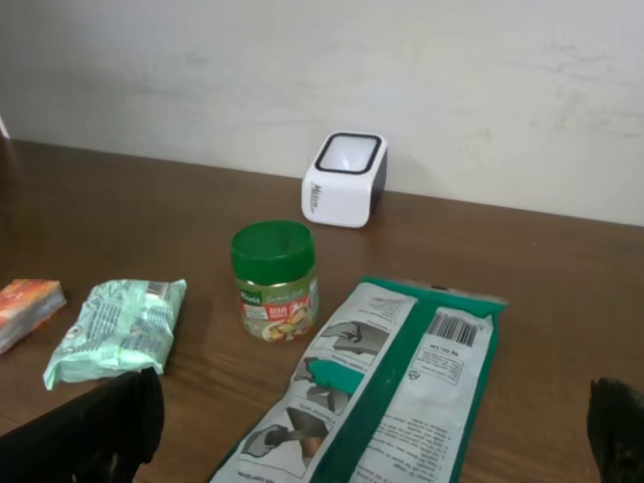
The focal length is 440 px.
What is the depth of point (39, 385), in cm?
32.5
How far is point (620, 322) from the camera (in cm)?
38.9
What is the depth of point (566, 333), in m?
0.38
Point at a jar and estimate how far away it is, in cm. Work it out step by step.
Position in the image: (271, 246)
Endpoints: (270, 222), (281, 339)
Span in pixels = sqrt((281 - 270)^2 + (339 - 222)^2) = 118 px
Actual span ≈ 9.7 cm
Distance = focal length * actual span / span in pixels = 440 * 9.7 / 118 = 36.2 cm
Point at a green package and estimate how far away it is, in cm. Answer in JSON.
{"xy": [117, 341], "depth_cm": 31.7}
